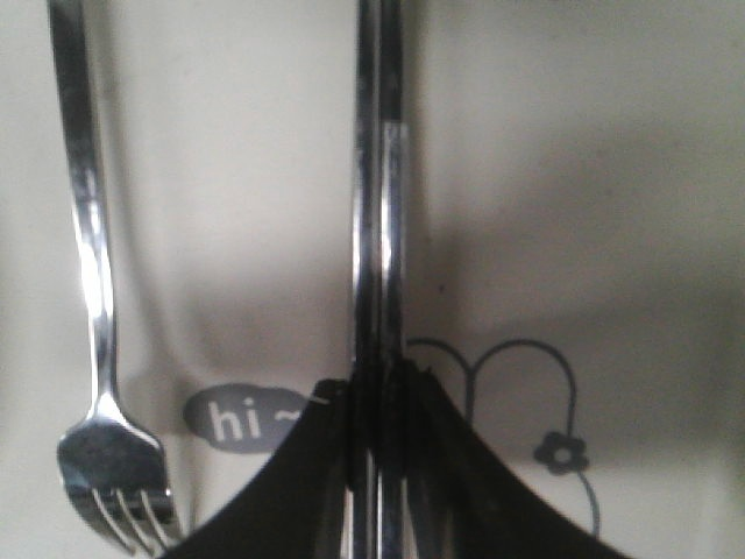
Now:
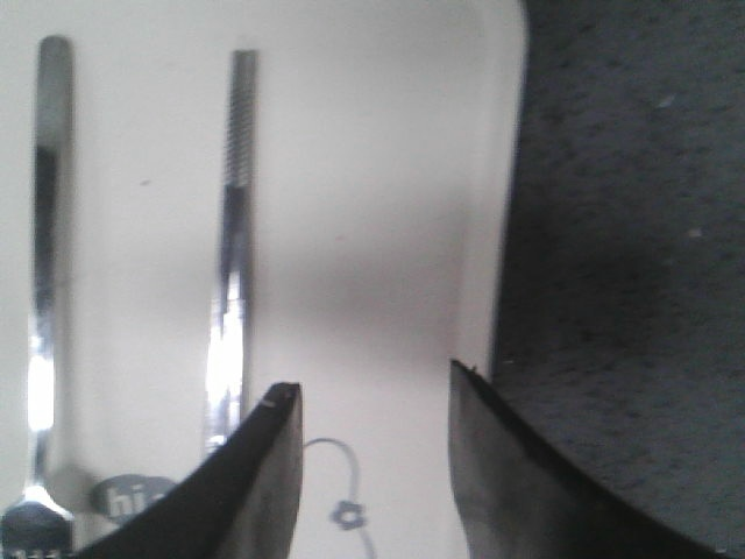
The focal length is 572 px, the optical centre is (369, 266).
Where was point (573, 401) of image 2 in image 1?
out of view
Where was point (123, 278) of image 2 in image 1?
[199, 79]
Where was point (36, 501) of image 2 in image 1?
[106, 422]
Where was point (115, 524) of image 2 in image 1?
[224, 452]
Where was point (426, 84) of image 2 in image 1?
out of view
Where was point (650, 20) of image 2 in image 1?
out of view
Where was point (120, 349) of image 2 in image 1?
[204, 199]
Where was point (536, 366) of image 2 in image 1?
out of view
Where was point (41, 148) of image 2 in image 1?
out of view
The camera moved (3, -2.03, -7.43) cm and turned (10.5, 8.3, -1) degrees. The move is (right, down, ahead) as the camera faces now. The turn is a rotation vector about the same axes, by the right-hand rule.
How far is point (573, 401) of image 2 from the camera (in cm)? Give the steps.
Same point in image 1: out of view, so can't triangulate
Depth ≈ 19.8 cm
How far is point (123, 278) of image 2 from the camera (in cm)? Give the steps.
Same point in image 1: (199, 79)
Lens distortion: small
Corrected for the turn = (199, 79) rotated by (-10.5, -8.3, 1) degrees = (116, 179)
Parallax in y = 179 − 278 = -99 px
Pixels from centre = 179 − 266 = -87 px
Depth = (focal length × move down − pixels from centre × move ahead) ÷ parallax = (572 × (-2.03) − (-87) × (-7.43)) ÷ (-99) = (-1161.16 − 646.41) ÷ (-99) = -1807.57 ÷ (-99) = 18.3 cm
